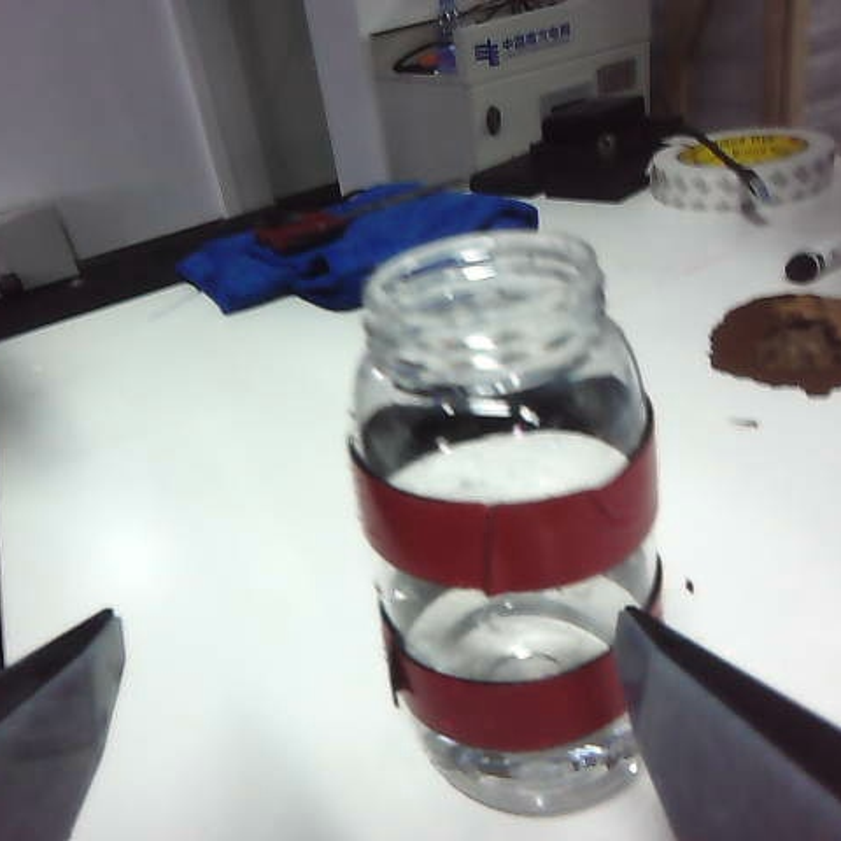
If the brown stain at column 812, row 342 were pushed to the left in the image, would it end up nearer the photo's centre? Yes
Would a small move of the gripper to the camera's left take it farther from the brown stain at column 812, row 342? Yes
